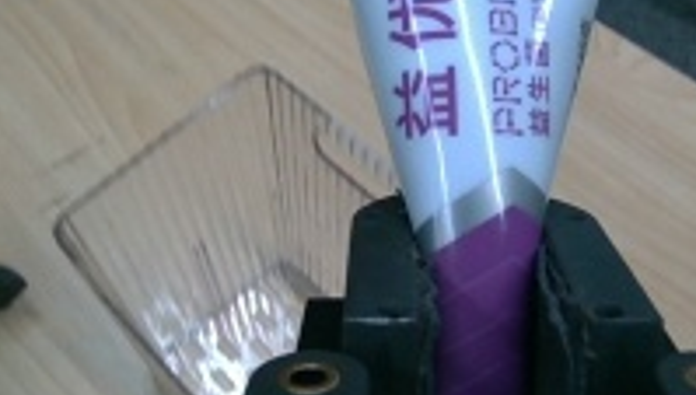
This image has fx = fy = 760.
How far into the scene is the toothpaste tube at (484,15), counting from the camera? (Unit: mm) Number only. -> 87
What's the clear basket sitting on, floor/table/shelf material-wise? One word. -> Wood
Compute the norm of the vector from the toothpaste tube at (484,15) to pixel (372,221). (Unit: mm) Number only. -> 29
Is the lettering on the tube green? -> No, it's purple.
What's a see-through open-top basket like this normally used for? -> It's normally used for holding and organizing small items.
